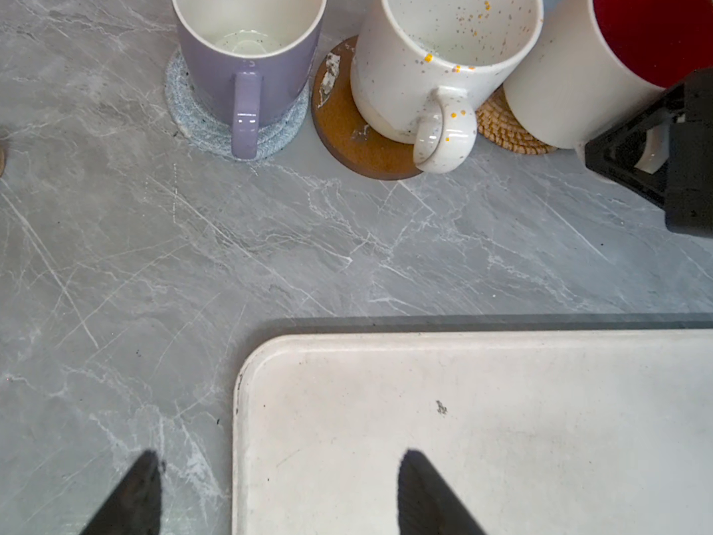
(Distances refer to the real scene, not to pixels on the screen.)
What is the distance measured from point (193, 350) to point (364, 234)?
0.13 metres

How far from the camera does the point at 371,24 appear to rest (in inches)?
9.65

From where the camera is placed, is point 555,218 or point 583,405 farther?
point 555,218

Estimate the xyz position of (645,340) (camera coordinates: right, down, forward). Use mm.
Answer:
(186, 43, 336)

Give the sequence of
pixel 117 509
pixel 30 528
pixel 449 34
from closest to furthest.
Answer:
pixel 117 509 → pixel 30 528 → pixel 449 34

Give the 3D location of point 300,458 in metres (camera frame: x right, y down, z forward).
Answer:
(-0.035, 0.105, 0.273)

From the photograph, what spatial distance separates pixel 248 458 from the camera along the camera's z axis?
265 millimetres

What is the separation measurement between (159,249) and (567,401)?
277mm

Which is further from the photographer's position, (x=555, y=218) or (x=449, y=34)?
(x=555, y=218)

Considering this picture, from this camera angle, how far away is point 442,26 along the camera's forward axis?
1.020ft

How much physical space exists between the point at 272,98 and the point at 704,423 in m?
0.34

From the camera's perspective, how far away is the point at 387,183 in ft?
1.06

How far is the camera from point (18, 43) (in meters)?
0.28

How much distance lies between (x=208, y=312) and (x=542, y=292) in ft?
0.74

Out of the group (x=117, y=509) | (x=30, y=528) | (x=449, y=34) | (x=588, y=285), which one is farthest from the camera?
(x=588, y=285)

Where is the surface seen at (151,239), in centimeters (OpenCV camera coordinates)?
(-13.6, -1.7, 27.8)

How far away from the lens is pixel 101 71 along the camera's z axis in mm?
292

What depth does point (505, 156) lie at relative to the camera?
1.149 feet

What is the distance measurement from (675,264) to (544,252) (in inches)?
3.79

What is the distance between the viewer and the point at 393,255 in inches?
12.38

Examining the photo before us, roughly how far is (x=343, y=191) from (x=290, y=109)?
0.07 meters

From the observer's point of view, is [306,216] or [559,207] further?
[559,207]

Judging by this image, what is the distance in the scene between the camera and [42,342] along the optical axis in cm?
25.1
